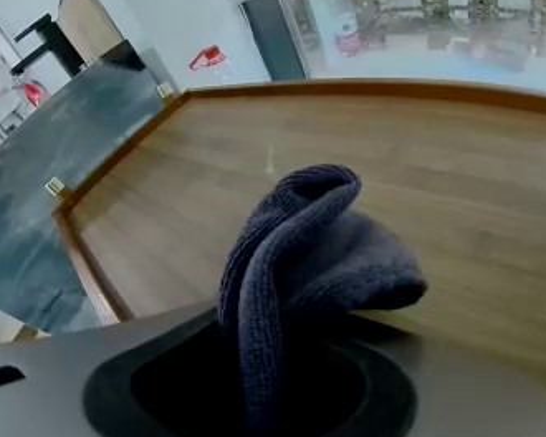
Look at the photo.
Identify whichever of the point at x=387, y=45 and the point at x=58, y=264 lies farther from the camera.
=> The point at x=387, y=45
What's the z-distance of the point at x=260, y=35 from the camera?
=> 497 mm
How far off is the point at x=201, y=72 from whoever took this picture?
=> 426 mm
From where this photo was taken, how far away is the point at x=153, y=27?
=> 343 mm
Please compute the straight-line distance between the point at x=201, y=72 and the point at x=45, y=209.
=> 379 mm
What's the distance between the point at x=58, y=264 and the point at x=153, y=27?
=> 463 mm
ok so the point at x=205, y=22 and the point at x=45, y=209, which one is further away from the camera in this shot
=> The point at x=205, y=22
